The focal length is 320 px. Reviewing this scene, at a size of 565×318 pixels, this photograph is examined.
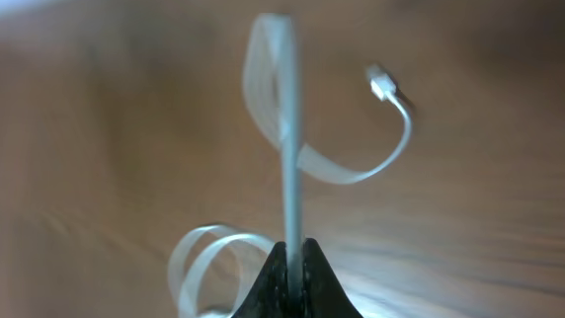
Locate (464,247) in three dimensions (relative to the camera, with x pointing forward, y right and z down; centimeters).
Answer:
(23.6, 13.7, 6.6)

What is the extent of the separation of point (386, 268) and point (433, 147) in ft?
0.34

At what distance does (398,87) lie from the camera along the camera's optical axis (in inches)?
10.42

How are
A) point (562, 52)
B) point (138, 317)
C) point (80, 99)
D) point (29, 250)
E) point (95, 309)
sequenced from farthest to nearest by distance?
point (29, 250)
point (80, 99)
point (95, 309)
point (138, 317)
point (562, 52)

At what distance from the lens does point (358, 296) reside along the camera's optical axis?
270 millimetres

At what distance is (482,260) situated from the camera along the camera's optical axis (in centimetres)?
23.1

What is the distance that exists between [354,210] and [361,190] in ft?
0.06

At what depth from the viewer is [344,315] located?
57 millimetres

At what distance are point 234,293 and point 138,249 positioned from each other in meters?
0.14

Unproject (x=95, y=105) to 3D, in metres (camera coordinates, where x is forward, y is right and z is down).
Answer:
(0.446, -0.260, -0.075)

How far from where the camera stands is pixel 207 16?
36.3 centimetres

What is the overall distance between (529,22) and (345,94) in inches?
5.60

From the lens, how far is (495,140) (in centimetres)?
23.1

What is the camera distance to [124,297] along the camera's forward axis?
39.6cm

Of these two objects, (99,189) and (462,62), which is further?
(99,189)

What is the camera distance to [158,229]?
0.38 meters

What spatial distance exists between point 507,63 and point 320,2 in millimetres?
167

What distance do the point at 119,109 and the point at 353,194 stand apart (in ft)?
1.07

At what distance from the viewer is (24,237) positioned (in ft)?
1.66

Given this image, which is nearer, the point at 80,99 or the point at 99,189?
the point at 99,189

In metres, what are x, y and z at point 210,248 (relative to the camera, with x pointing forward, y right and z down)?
(0.341, -0.076, 0.095)

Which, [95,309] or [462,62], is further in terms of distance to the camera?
[95,309]

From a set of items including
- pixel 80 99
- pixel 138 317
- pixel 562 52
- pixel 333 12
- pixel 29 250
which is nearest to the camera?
pixel 562 52
